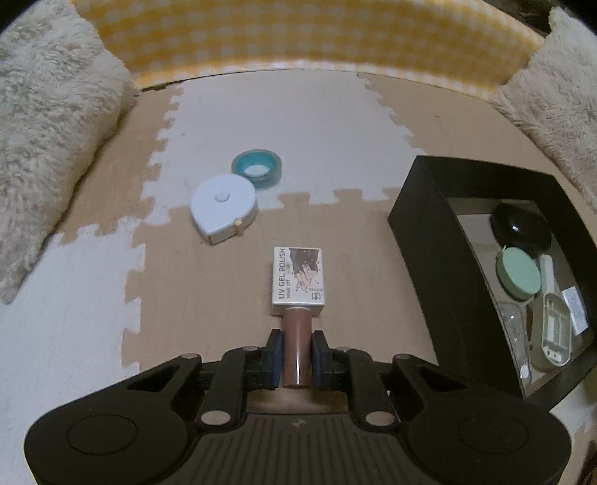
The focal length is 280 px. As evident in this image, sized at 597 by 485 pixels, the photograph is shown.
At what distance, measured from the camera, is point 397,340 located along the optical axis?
17.1cm

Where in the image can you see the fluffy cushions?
(49, 123)

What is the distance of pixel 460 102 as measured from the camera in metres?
0.372

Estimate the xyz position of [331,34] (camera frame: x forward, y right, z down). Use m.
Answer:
(0.302, 0.051, -0.359)

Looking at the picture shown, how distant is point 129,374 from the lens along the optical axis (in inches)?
5.83

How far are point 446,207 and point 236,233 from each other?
14.5 centimetres

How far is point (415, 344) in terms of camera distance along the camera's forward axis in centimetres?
17.1

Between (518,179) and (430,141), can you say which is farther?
(430,141)

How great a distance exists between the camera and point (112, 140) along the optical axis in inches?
10.21

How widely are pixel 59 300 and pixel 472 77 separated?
711 mm

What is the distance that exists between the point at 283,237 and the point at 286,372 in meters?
0.103

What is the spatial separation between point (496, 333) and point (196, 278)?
0.185 metres

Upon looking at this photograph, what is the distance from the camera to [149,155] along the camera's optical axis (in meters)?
0.244

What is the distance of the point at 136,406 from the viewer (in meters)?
0.058

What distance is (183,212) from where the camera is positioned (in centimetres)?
21.0

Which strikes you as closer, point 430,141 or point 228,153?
point 228,153

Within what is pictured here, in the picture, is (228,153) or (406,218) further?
(228,153)

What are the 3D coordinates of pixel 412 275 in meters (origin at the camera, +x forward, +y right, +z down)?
(0.191, 0.084, 0.002)
